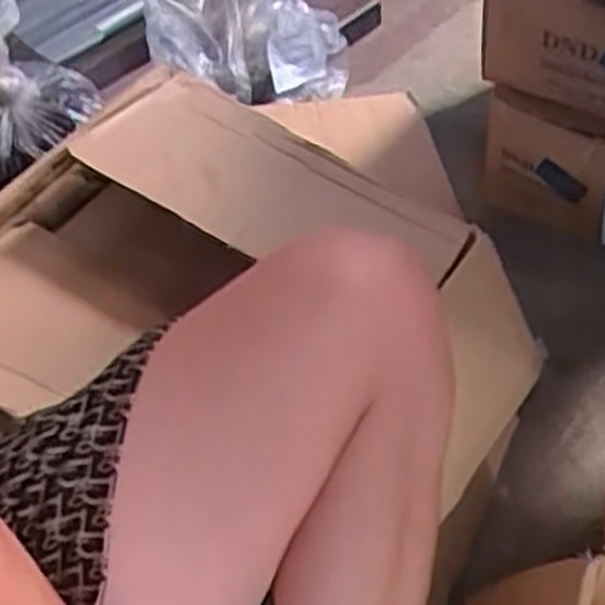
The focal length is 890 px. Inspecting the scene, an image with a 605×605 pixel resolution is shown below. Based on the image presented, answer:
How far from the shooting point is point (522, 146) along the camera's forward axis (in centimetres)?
90.6

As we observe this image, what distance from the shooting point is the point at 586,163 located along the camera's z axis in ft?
2.882

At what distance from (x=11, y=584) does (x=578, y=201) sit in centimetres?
69.7

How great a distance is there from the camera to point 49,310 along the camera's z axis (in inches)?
25.05

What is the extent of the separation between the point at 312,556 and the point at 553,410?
426mm

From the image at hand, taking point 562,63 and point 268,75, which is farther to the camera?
point 268,75

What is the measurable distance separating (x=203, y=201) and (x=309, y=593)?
0.900ft

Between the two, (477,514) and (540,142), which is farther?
(540,142)

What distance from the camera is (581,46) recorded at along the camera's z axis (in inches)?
32.99

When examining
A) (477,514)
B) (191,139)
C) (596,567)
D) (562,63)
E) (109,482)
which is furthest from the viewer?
(562,63)

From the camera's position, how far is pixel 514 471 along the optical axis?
777mm

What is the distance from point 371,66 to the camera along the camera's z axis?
118.5 cm

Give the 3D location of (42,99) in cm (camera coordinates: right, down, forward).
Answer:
(-22.4, -17.6, 80.7)

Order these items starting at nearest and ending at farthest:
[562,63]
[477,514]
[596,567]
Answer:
[596,567] → [477,514] → [562,63]

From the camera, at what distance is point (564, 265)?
0.971 metres

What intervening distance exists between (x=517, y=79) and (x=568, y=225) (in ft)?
0.533

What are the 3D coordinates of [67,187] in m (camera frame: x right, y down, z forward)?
(-0.173, -0.085, 0.686)

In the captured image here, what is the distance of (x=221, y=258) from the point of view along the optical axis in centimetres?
61.3

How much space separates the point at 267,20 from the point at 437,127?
0.799 ft

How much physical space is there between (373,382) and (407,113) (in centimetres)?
66.1

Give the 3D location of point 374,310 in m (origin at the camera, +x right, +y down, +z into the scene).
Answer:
(0.036, 0.004, 0.444)

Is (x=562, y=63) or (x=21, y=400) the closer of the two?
(x=21, y=400)

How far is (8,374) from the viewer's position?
59.0cm
